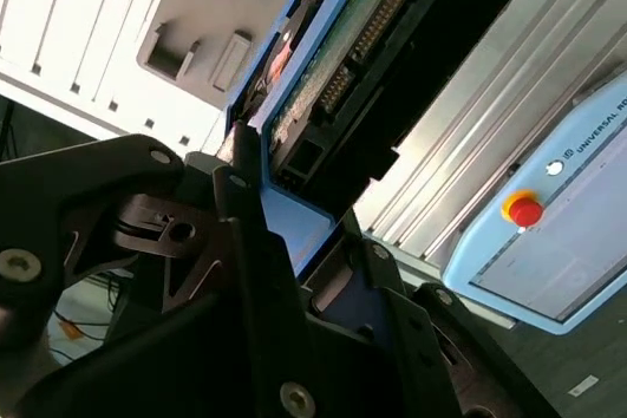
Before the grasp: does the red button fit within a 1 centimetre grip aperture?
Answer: No
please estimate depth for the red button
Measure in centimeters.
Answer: Depth: 46.3 centimetres.
